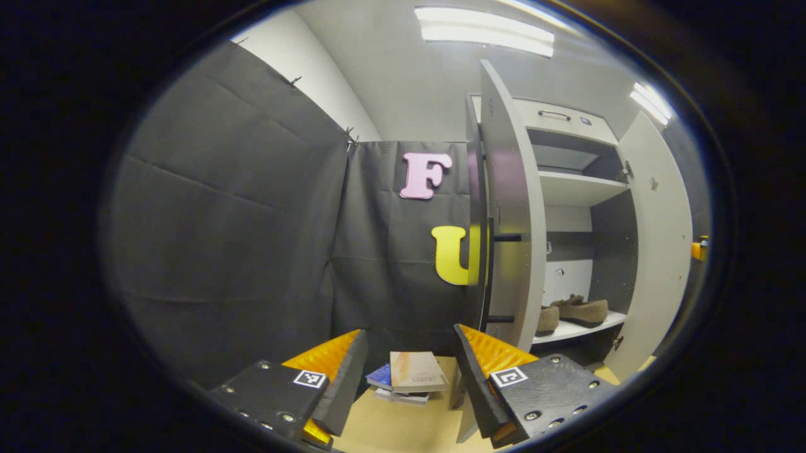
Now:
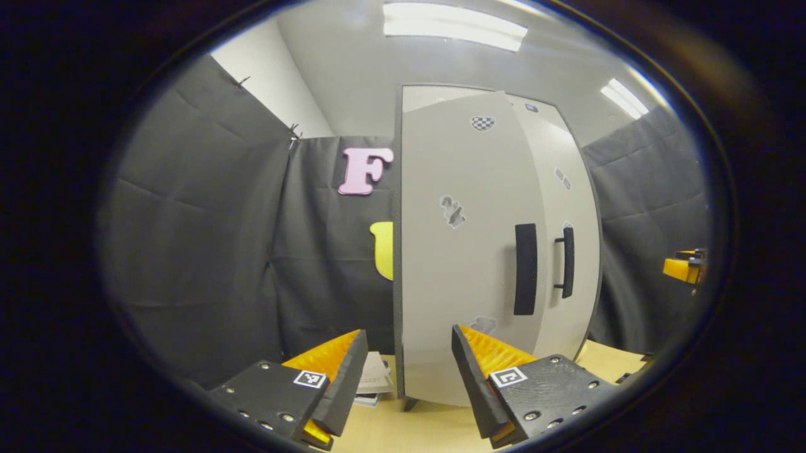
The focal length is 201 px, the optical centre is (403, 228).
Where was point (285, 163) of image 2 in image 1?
[345, 164]
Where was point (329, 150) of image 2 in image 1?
[388, 154]
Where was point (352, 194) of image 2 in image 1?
[413, 198]
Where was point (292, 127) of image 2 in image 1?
[348, 130]
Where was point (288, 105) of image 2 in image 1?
[339, 109]
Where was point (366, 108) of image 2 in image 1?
[414, 114]
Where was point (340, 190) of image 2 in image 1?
[401, 193]
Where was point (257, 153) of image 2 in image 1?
[317, 153]
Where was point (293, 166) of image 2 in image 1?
[352, 168]
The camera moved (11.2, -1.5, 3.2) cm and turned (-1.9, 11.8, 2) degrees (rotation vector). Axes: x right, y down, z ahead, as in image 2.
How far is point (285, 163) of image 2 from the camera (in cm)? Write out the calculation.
In image 1: (345, 164)
Lens distortion: too large to triangulate
Depth by eye ≈ 107.6 cm
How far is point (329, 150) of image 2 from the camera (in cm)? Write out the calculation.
In image 1: (388, 154)
Lens distortion: too large to triangulate
Depth by eye ≈ 116.5 cm
